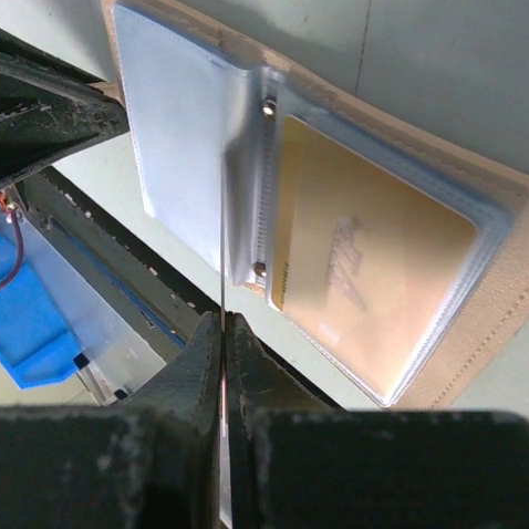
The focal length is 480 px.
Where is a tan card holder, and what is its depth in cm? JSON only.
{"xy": [416, 244], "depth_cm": 11.4}
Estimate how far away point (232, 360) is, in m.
0.102
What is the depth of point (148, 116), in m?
0.171
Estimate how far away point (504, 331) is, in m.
0.115
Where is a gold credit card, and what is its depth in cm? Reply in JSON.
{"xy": [373, 244], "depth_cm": 12.5}
